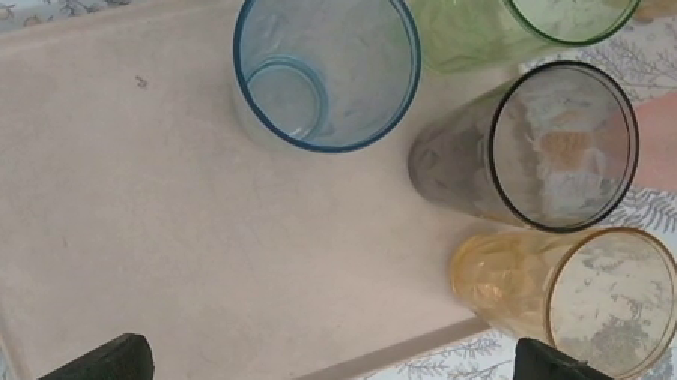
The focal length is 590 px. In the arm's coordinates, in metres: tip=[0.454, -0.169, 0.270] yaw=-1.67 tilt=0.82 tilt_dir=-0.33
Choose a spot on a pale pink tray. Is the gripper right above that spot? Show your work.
Pale pink tray: pixel (115, 205)
Going straight down, the gripper lands at: (246, 272)
Gap right in the picture ≈ -0.083 m
Gap up in the picture ≈ 0.045 m
Picture right, in the arm's axes = (cos(yaw), sin(yaw)) = (cos(-1.67), sin(-1.67)) = (-0.099, -0.995)
Picture up, in the arm's axes = (-sin(yaw), cos(yaw)) = (0.995, -0.099)
Move = gap right * picture right + gap up * picture up = -0.083 * (-0.099, -0.995) + 0.045 * (0.995, -0.099) = (0.053, 0.078) m
Goal = tip + move = (0.454, -0.169) + (0.053, 0.078) = (0.507, -0.091) m
Distance to move = sqrt(0.053^2 + 0.078^2) = 0.094 m
Lined up (within 0.02 m)? 0.094 >= 0.02, so no
